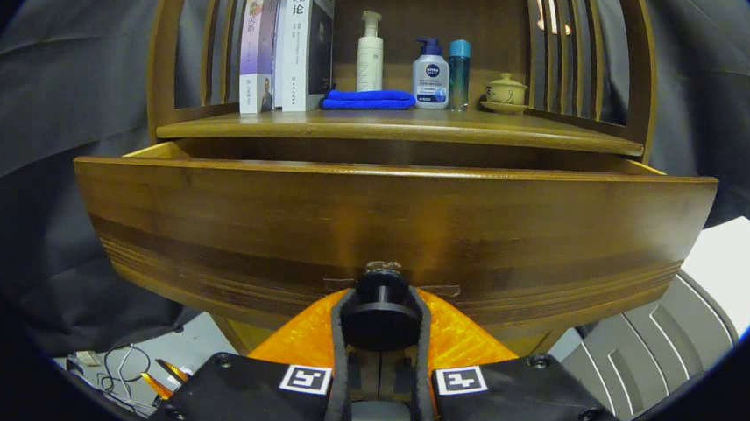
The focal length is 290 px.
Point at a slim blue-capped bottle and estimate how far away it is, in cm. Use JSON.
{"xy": [461, 74], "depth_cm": 43.4}
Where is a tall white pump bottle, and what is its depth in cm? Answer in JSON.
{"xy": [371, 52], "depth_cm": 42.9}
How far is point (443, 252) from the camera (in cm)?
14.2
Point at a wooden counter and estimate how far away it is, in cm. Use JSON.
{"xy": [400, 125], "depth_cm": 23.4}
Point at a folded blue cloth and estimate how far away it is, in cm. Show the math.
Pixel: (368, 99)
Edges: (321, 100), (415, 100)
Apparent span = 415 - 321 = 94 px
True span ≈ 13.6 cm
Depth = focal length * true span / apparent span = 290 * 13.6 / 94 = 42.0 cm
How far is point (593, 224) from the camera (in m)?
0.134
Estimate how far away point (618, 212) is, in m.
0.131
